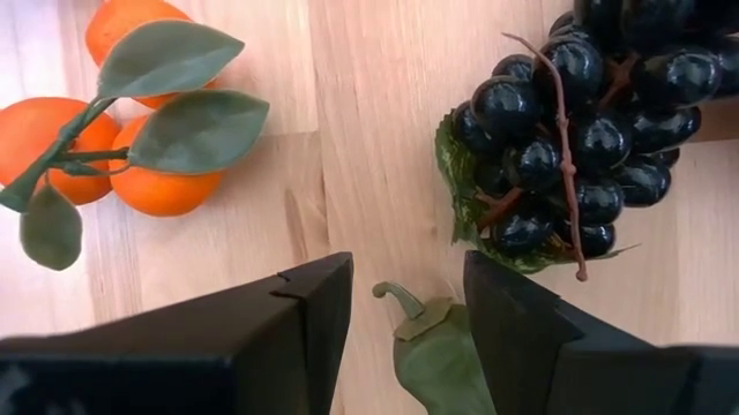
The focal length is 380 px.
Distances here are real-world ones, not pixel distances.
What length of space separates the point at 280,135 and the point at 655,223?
0.519 feet

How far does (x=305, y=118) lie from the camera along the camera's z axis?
0.161 metres

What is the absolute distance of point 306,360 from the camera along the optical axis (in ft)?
0.205

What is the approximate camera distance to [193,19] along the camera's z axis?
0.539 ft

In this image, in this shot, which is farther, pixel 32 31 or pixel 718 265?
pixel 32 31

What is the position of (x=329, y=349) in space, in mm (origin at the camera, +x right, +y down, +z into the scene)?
(-8, 30, 78)

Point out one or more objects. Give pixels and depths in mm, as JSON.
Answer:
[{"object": "green-capped vegetable", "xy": [430, 347], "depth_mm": 133}, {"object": "dark grapes", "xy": [577, 128], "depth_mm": 104}]

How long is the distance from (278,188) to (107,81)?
7.2 centimetres

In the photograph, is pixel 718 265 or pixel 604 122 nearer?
pixel 604 122

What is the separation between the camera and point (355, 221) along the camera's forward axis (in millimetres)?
162

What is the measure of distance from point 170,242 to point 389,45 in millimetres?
133

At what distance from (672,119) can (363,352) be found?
140 millimetres

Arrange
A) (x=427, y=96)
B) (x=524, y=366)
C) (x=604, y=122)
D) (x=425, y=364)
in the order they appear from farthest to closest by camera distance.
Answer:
1. (x=427, y=96)
2. (x=425, y=364)
3. (x=604, y=122)
4. (x=524, y=366)

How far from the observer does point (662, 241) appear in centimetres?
14.7

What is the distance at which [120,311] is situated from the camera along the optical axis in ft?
0.588

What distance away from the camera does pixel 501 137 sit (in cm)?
11.5

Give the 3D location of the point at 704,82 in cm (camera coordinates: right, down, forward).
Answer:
(8.5, -3.2, 9.3)

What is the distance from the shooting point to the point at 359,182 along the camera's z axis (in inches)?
6.31
